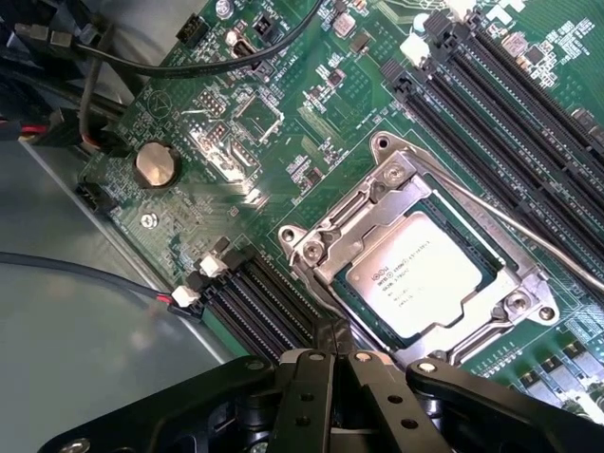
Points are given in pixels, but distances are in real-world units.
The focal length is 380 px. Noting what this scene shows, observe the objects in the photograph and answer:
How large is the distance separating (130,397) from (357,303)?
94 mm

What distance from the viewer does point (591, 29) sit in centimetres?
13.2

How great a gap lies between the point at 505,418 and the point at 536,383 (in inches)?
3.83

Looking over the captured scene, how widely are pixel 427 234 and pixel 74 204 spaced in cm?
16.3

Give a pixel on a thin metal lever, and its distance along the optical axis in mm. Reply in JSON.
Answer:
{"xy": [513, 221], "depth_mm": 123}

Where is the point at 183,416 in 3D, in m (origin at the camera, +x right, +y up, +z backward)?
(-0.024, -0.039, -0.076)

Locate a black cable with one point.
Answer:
[141, 69]

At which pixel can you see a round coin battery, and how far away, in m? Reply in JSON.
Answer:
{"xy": [158, 164], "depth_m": 0.172}

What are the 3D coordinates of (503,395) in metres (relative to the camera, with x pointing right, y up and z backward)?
(0.045, -0.037, -0.082)

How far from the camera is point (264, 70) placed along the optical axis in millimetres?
153

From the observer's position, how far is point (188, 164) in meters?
0.17

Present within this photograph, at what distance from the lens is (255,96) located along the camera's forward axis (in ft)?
0.53

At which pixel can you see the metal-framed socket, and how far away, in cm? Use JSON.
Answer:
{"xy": [416, 273], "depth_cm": 14.9}

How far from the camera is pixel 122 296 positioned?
0.530 ft

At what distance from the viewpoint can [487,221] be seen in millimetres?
145

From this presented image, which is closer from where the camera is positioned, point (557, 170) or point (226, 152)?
point (557, 170)

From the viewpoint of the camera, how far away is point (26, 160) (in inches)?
6.92

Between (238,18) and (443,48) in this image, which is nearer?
(443,48)

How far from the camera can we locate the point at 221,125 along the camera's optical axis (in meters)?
0.17

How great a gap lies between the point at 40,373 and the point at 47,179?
0.334ft

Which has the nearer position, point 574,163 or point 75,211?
point 574,163
